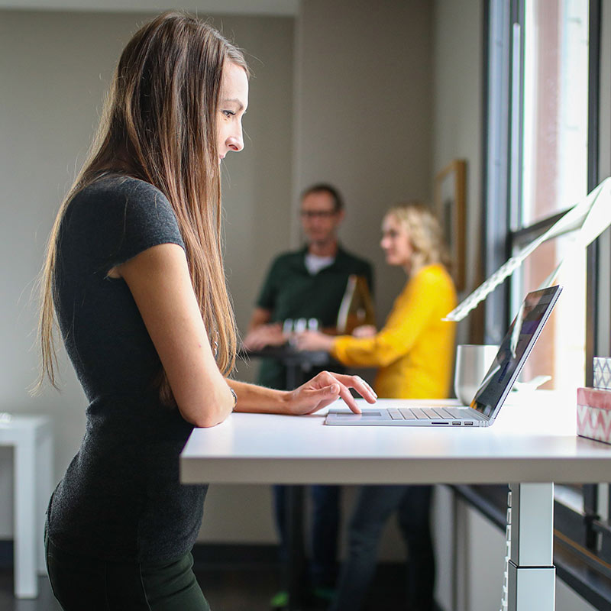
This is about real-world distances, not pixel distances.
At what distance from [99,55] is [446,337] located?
2.50 meters

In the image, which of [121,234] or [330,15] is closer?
[121,234]

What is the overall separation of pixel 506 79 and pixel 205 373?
2.05 meters

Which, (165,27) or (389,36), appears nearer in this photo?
(165,27)

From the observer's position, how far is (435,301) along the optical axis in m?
2.54

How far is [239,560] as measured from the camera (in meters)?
3.65

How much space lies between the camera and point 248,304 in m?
3.82

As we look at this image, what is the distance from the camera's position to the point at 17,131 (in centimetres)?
378

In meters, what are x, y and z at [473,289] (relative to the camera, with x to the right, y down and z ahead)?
(0.65, -0.06, 2.73)

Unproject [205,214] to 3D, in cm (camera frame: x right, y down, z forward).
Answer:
(-15, -13, 104)

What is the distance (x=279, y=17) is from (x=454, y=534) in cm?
277

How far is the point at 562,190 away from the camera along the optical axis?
203cm

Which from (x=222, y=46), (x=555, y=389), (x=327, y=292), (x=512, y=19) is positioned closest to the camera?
(x=222, y=46)

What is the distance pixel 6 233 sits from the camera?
3771 millimetres

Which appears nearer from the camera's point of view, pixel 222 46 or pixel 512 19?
pixel 222 46

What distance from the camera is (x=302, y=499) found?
2.79 meters

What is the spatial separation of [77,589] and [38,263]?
313 cm

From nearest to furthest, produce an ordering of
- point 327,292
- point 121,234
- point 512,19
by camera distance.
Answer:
1. point 121,234
2. point 512,19
3. point 327,292

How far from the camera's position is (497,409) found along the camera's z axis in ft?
3.46

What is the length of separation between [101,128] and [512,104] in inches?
71.6

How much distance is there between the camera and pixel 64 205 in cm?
95

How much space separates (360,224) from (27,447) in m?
1.90

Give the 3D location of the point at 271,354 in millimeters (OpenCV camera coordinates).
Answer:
(-130, 188, 2693)
